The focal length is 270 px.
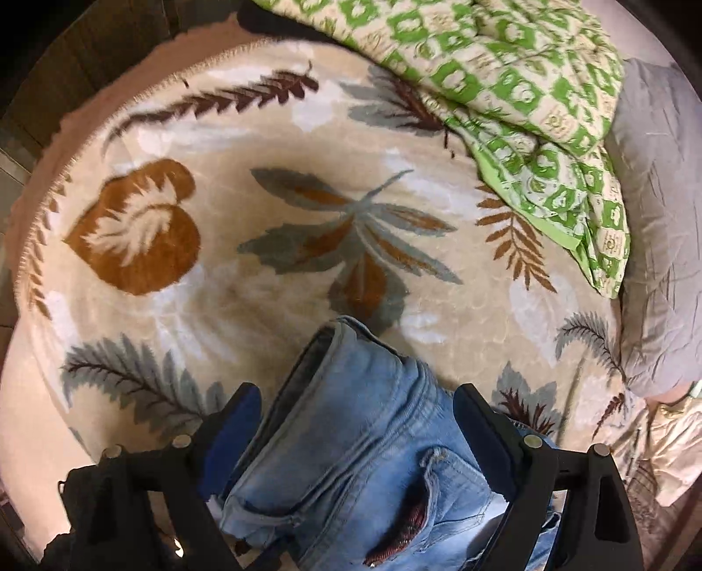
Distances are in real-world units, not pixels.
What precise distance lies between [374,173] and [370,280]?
92 mm

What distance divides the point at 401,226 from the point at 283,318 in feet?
0.38

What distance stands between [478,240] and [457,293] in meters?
0.06

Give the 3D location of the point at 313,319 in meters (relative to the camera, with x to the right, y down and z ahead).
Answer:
(-0.029, 0.006, 0.183)

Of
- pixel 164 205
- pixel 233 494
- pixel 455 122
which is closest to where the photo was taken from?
pixel 233 494

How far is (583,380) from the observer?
0.26 metres

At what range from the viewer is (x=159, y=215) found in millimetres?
150

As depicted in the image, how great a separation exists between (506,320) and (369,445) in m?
0.18

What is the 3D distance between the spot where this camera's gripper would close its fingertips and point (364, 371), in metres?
0.007

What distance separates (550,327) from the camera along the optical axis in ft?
0.81

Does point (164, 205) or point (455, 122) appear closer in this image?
point (164, 205)

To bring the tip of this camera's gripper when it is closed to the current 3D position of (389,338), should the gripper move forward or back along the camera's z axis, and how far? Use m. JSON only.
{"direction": "forward", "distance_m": 0.067}

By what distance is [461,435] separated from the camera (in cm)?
14.7

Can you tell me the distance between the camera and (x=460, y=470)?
148 mm

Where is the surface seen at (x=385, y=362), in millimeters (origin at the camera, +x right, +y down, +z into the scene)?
(15, 26, 133)

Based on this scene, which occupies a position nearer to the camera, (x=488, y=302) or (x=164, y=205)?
(x=164, y=205)

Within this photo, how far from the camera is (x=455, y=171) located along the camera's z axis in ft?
0.72

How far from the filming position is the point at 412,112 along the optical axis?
214 mm

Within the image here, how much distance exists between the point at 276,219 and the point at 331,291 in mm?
67

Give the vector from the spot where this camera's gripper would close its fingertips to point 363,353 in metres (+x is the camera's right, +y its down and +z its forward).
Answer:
(0.002, -0.015, 0.001)

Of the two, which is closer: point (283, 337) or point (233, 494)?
point (233, 494)

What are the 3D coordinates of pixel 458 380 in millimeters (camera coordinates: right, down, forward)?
(87, 59, 210)

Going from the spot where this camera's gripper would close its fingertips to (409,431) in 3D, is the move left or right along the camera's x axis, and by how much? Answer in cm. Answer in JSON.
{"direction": "right", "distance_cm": 2.9}

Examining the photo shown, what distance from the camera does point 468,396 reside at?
0.327 ft

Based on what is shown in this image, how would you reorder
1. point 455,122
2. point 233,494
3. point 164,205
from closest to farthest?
point 233,494
point 164,205
point 455,122

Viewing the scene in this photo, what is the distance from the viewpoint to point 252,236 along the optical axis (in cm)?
17.6

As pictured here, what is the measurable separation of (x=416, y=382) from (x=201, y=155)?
228 millimetres
